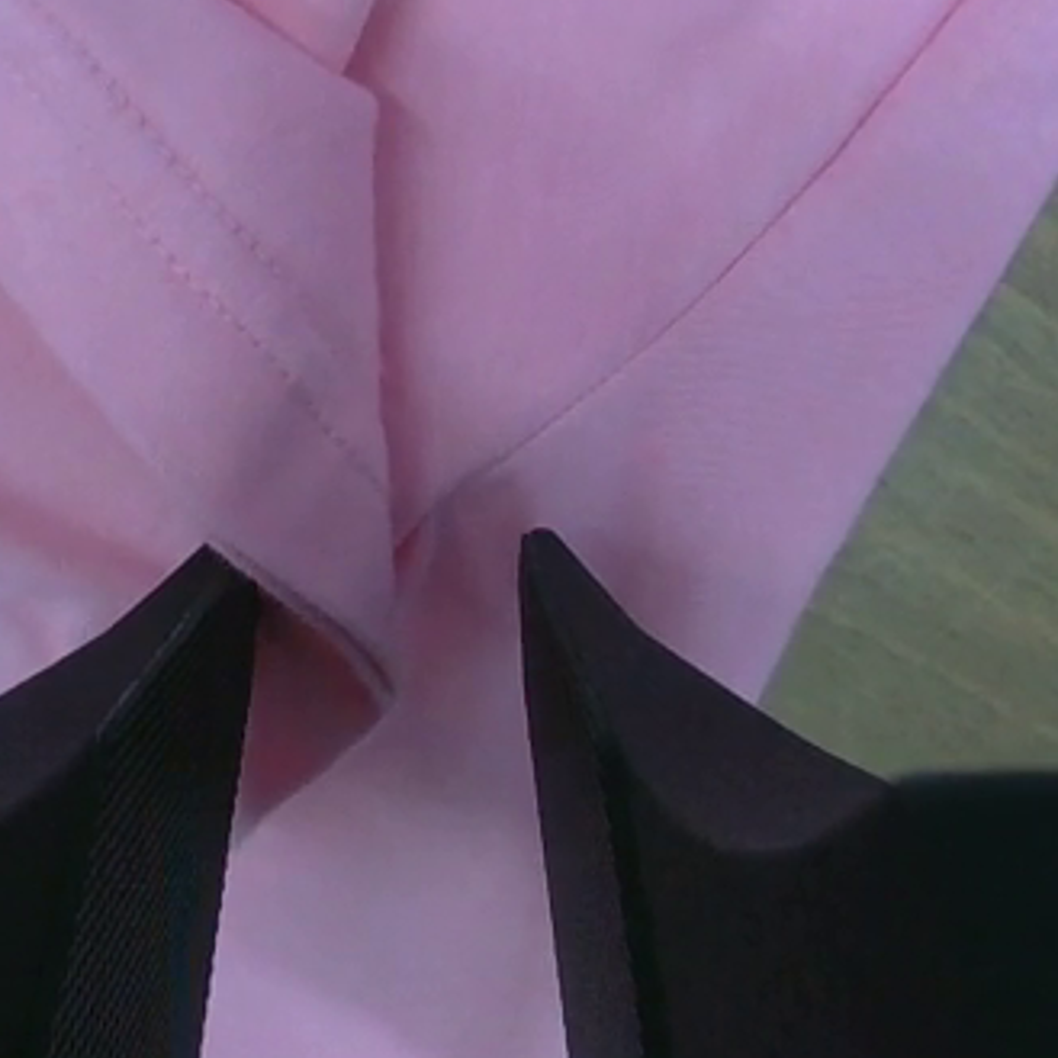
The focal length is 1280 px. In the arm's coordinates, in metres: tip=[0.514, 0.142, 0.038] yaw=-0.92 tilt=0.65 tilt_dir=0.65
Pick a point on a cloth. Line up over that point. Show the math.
Cloth: at (46, 104)
Spot straight below the gripper: (383, 559)
Error right in the image: about -0.034 m
Error up in the image: about 0.052 m
Image right, in the arm's axes = (cos(yaw), sin(yaw)) = (cos(-0.92), sin(-0.92)) = (0.606, -0.796)
Image up, in the arm's axes = (-sin(yaw), cos(yaw)) = (0.796, 0.606)
Move = error right * image right + error up * image up = -0.034 * (0.606, -0.796) + 0.052 * (0.796, 0.606) = (0.021, 0.059) m
New position = tip + move = (0.514, 0.142) + (0.021, 0.059) = (0.535, 0.201) m
Distance to move = sqrt(0.021^2 + 0.059^2) = 0.063 m
Lined up already (within 0.02 m)? 0.063 >= 0.02, so no
